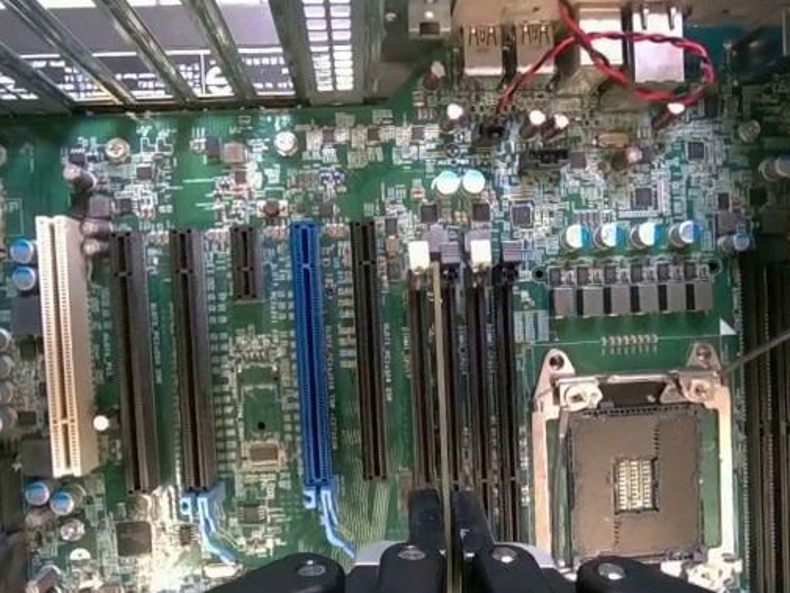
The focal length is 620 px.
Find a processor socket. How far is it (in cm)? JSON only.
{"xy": [628, 468], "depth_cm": 22.9}
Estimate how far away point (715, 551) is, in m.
0.23
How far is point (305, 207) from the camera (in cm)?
22.1
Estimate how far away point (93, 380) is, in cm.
21.6
